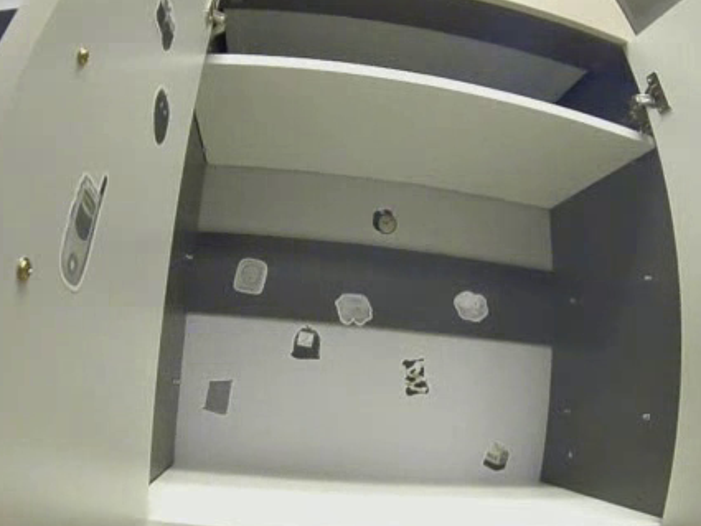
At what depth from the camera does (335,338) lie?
609 mm

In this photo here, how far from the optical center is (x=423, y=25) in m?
0.616

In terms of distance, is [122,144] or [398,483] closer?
[122,144]

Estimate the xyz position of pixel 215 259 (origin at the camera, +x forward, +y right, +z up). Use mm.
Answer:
(605, -157, 7)

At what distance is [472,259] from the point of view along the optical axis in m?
0.660

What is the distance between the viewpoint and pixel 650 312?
48.5 cm

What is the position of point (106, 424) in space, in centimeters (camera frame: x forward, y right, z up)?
(22.3, -11.7, -8.5)

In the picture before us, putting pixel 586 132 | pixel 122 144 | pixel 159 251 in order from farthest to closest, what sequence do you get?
1. pixel 586 132
2. pixel 159 251
3. pixel 122 144

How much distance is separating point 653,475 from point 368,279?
0.402 m

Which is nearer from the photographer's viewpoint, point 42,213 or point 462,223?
point 42,213

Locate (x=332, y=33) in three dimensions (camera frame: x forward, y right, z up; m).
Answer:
(0.643, -0.010, 0.349)

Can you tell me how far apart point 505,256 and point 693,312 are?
28.2 centimetres

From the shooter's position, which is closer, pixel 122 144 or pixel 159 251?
pixel 122 144

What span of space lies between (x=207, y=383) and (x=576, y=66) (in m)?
0.680

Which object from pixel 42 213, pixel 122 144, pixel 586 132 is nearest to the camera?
pixel 42 213

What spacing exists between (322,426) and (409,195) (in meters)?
0.340

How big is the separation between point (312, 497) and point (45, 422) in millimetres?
345

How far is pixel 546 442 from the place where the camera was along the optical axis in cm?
61.6

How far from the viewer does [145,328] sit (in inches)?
11.93

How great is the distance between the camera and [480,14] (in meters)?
0.580

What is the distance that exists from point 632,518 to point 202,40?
2.026 ft

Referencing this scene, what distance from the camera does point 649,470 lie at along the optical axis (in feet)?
1.384

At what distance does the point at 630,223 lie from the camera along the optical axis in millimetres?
542
